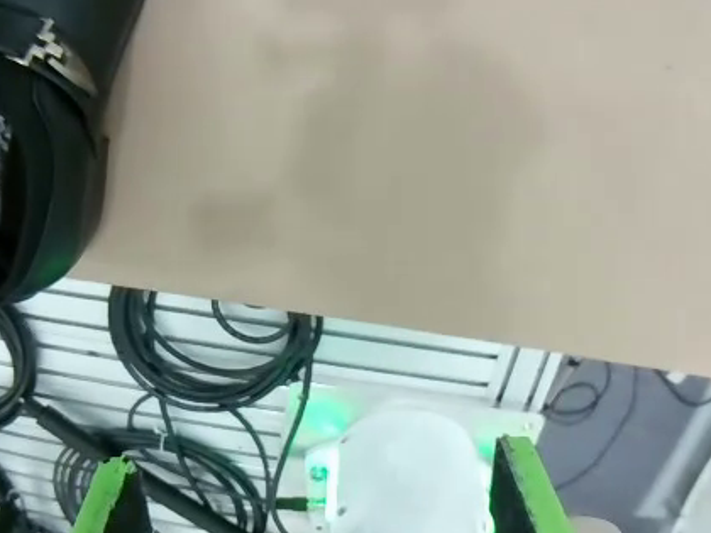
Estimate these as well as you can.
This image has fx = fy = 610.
The shoe near (21, 90) and point (671, 117): distance in m?

0.320 metres

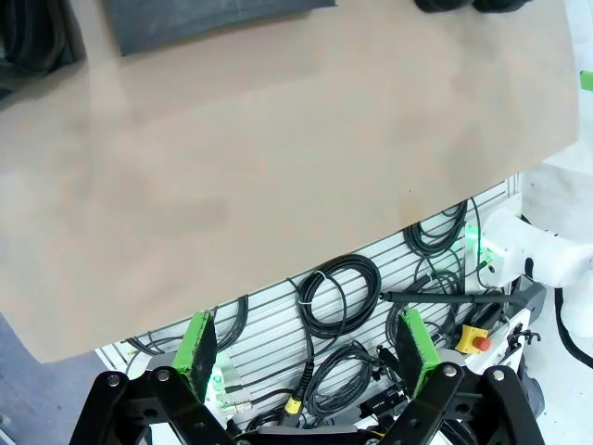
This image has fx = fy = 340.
Point (30, 151) and point (329, 12): distance in m?

0.382 metres

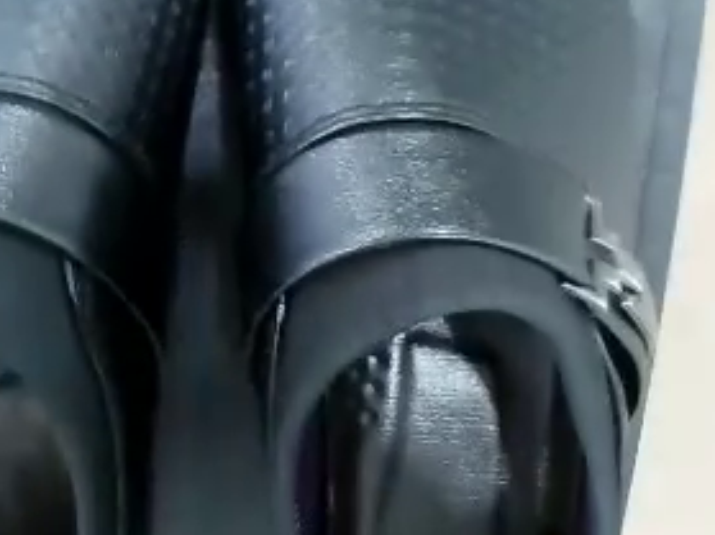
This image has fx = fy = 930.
Point (301, 277) and point (700, 206): distance in m?

0.239 metres

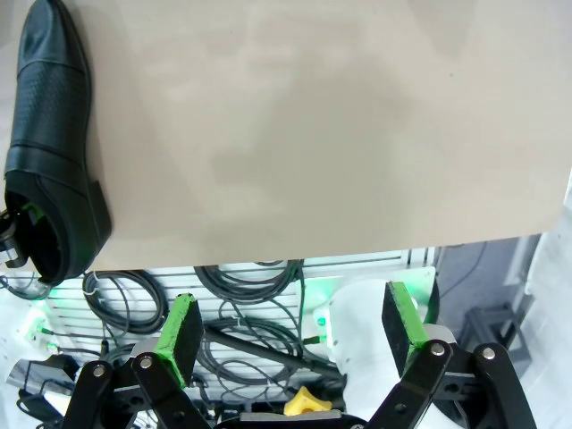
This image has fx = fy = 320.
Point (503, 292) and the gripped shoe near (54, 152): distance in m?

1.995 metres

